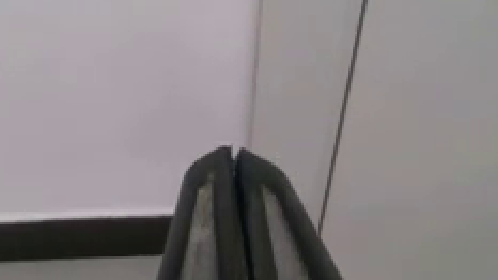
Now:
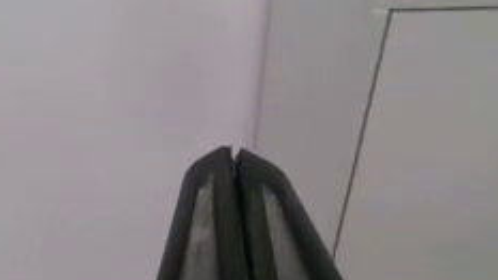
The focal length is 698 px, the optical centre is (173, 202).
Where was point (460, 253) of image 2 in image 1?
out of view
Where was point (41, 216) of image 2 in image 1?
[16, 54]
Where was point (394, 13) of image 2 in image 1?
out of view
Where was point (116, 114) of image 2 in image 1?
out of view
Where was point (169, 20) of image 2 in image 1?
out of view
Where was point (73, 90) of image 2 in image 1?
out of view
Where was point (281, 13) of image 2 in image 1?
out of view
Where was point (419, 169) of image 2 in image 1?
out of view
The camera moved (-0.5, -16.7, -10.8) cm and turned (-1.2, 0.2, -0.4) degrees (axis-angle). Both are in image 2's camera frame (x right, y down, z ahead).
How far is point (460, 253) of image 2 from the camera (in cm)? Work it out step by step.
Match in image 1: out of view, so can't triangulate
Depth ≈ 47.3 cm
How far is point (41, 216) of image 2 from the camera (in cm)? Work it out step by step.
Match in image 1: (16, 54)
Lens distortion: small
Corrected for the turn = (16, 54) rotated by (1.2, -0.2, 0.4) degrees = (14, 37)
Disparity in y = 37 - 216 = -179 px
Pixels from centre = 37 - 202 = -165 px
Depth = (focal length × move down - pixels from centre × move ahead) / disparity = (698 × (-16.7) - (-165) × (-10.8)) / (-179) = (-11656.6 - 1782) / (-179) = -13438.6 / (-179) = 75.1 cm
